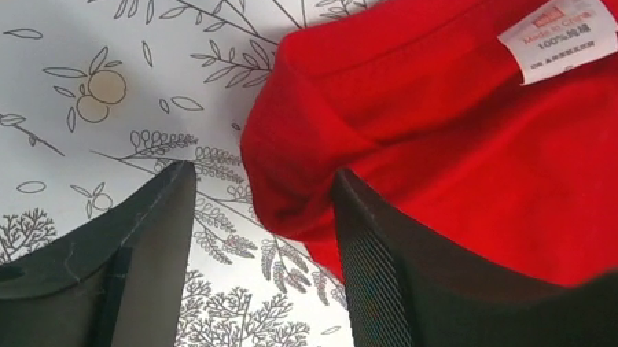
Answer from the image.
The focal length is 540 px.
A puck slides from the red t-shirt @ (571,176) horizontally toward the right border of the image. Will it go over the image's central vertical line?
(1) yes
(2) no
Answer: 2
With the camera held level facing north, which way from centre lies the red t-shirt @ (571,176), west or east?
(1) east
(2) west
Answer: 1
